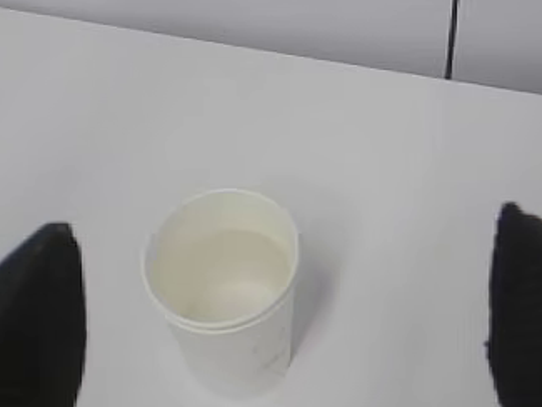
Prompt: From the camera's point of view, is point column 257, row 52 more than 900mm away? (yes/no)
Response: no

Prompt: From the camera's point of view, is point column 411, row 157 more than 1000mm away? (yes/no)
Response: no

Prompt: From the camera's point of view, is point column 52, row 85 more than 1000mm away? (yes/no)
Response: no

